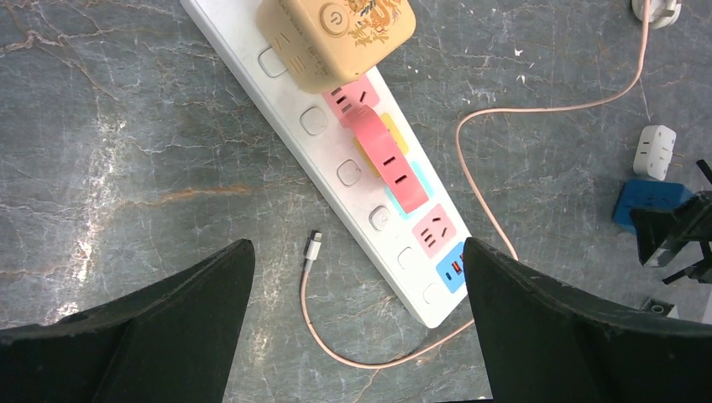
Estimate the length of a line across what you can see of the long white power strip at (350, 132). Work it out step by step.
Physical size ≈ 8.0 cm
Edge pixels: (303, 167), (395, 100)
Apparent size = √((395 − 303)² + (167 − 100)²) = 114 px
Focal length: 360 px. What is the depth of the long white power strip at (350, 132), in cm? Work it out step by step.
Distance = focal length × physical size / apparent size = 360 × 8.0 / 114 = 25.3 cm
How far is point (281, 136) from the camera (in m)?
0.242
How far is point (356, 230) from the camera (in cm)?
26.1
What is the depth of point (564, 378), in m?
0.076
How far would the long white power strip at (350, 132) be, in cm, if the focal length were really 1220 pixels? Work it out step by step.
Distance = focal length × physical size / apparent size = 1220 × 8.0 / 114 = 85.6 cm
